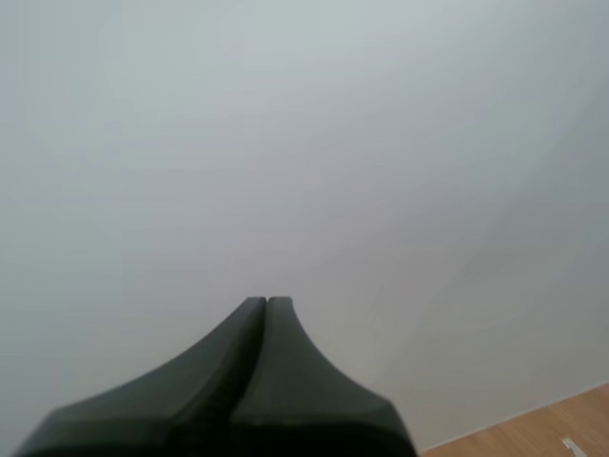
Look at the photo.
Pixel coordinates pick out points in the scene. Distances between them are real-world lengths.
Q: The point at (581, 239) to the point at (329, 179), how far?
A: about 370 mm
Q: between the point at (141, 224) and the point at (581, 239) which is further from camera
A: the point at (581, 239)
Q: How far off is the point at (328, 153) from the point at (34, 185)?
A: about 325 mm
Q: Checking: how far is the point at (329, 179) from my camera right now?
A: about 446 mm
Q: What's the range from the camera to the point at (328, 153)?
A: about 439 mm
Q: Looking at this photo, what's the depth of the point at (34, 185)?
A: about 395 mm
